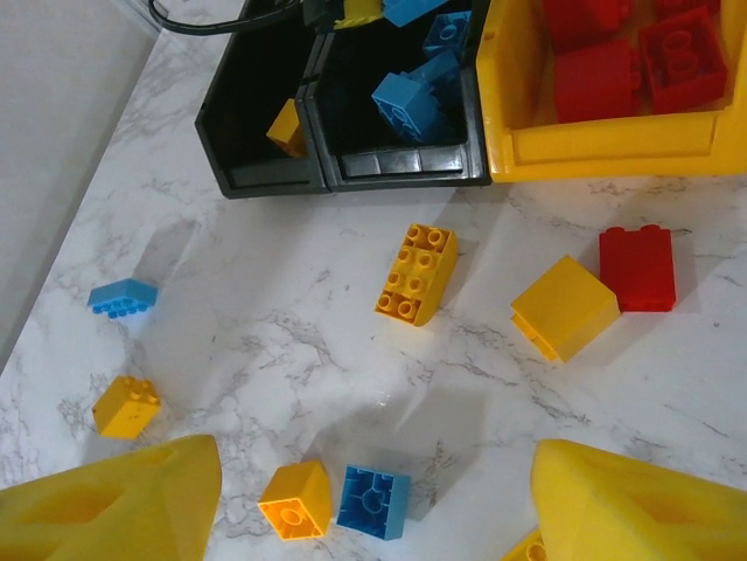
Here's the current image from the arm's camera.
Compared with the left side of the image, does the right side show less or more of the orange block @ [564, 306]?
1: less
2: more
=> 2
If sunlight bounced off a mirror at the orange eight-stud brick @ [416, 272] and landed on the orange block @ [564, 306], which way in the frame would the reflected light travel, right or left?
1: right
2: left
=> 1
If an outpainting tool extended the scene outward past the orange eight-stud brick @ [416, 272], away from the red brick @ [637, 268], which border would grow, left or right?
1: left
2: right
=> 1
